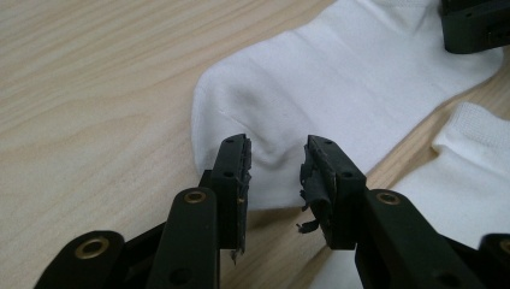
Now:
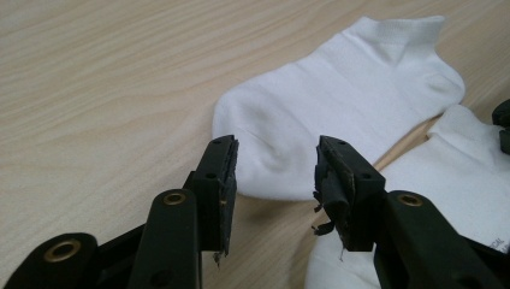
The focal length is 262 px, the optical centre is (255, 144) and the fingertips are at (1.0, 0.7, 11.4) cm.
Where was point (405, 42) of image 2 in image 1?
[426, 4]
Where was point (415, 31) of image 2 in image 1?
out of view
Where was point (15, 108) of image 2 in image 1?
out of view
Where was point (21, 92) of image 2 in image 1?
out of view
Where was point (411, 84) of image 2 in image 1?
[433, 55]
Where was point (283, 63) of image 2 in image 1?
[279, 31]
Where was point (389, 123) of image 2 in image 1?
[406, 103]
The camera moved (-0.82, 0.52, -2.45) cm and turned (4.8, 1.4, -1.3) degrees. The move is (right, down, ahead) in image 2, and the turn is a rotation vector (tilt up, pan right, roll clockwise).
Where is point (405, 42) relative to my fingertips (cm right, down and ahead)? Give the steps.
Match in image 1: (426, 4)
Lens distortion: small
Without the rotation = (426, 4) rotated by (-4.8, -1.4, 1.3) degrees = (413, 36)
Parallax in x = 413 − 405 = 8 px, too small to triangulate
Depth by eye ≈ 18.5 cm
Right of the camera ≈ 10.8 cm
Down from the camera ≈ -7.3 cm
From the fingertips = (right, down, depth) − fingertips = (10.8, -7.3, 18.5) − (1.0, 0.7, 11.4) = (9.8, -8.0, 7.1) cm
Is that point where the fingertips would close? no
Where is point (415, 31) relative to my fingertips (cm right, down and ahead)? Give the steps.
Match in image 1: out of view, so can't triangulate
Depth by eye ≈ 18.0 cm
Right of the camera = (x − centre x) × depth / focal length = (415 − 255) × 18.0 / 262 = 11.0 cm
Down from the camera = (y − centre y) × depth / focal length = (31 − 144) × 18.0 / 262 = -7.8 cm
From the fingertips = (right, down, depth) − fingertips = (11.0, -7.8, 18.0) − (1.0, 0.7, 11.4) = (10.0, -8.5, 6.6) cm
Is that point where the fingertips would close? no
